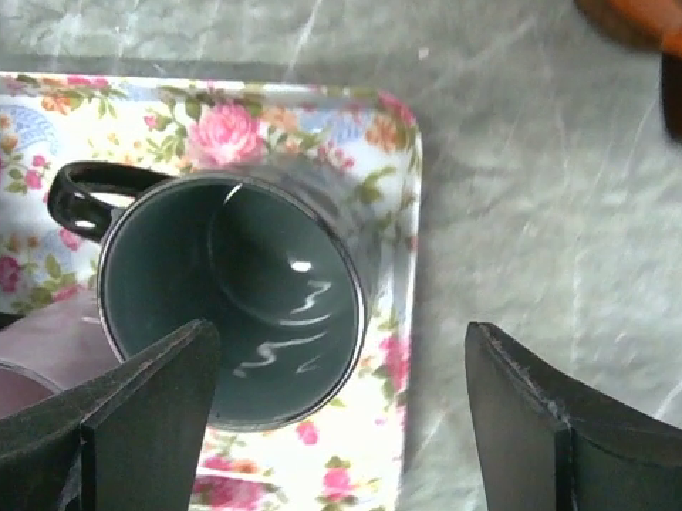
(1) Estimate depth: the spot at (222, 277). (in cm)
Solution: 27.8
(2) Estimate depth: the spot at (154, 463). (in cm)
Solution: 10.5
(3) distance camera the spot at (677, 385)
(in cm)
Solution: 27.6
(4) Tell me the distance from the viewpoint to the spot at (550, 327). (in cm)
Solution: 27.8
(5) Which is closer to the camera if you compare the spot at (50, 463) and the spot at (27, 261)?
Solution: spot at (50, 463)
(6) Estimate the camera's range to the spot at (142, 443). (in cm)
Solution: 10.0
